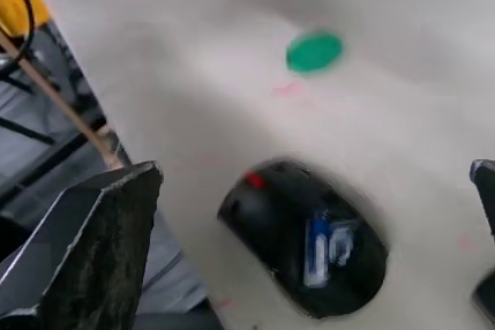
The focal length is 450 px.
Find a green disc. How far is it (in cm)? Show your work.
Position in the image: (314, 51)
Edges: (286, 59), (342, 44)
Span in the image = sqrt((342 - 286)**2 + (59 - 44)**2) = 58 px
Physical span ~ 4.4 cm
Depth = focal length * physical span / span in the image = 450 * 4.4 / 58 = 34.1 cm
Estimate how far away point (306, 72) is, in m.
0.33
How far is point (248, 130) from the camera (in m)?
0.32
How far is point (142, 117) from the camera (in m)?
0.38
